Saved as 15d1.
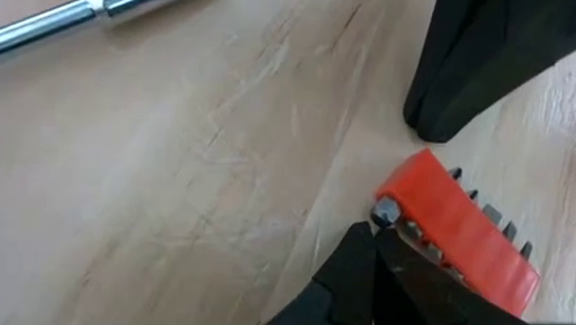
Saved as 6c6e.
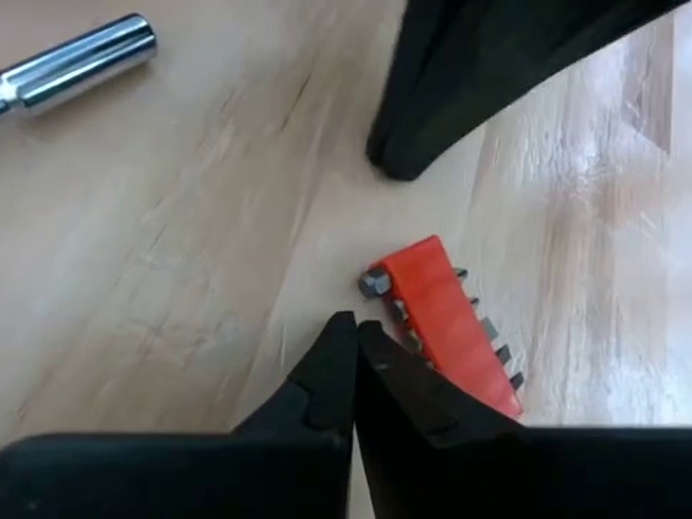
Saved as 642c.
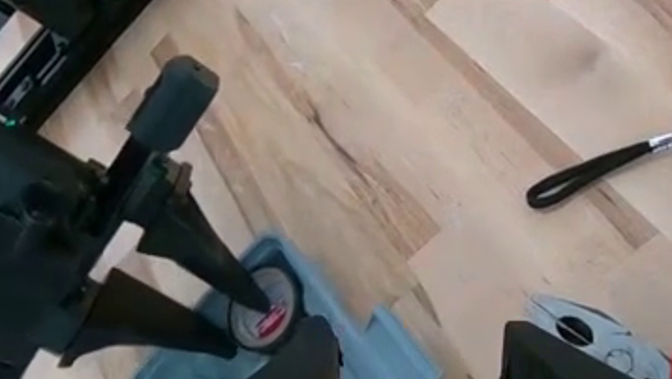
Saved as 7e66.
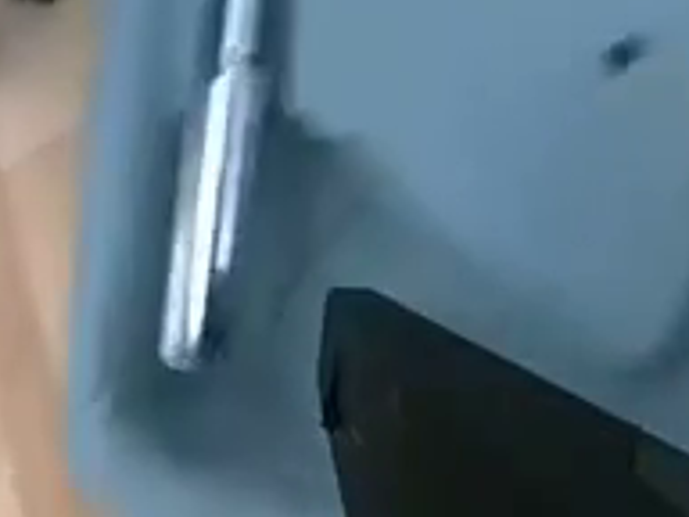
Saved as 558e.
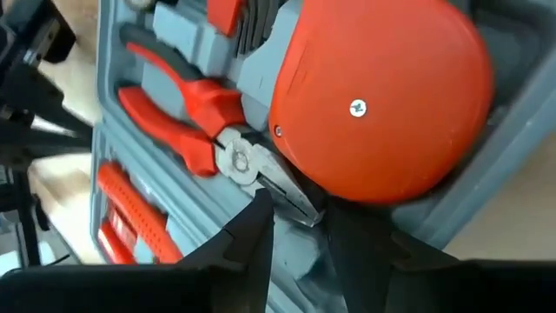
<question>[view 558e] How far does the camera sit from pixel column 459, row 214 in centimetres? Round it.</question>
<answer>Approx. 8 cm</answer>
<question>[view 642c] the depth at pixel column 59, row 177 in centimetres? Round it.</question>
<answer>Approx. 24 cm</answer>
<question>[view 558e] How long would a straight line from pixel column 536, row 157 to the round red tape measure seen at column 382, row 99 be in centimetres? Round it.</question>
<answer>Approx. 4 cm</answer>
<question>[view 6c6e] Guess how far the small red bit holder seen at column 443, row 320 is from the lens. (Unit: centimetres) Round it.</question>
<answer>Approx. 11 cm</answer>
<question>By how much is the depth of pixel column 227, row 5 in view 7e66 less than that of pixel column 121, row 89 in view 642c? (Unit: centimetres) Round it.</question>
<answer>34 cm</answer>
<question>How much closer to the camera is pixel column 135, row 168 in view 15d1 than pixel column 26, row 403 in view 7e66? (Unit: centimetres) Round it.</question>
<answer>9 cm</answer>
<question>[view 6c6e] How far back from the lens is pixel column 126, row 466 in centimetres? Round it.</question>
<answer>Approx. 3 cm</answer>
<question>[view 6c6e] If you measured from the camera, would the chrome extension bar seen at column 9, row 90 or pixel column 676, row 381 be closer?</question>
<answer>The chrome extension bar seen at column 9, row 90</answer>
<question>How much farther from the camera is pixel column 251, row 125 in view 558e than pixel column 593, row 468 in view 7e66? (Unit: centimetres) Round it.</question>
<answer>4 cm</answer>
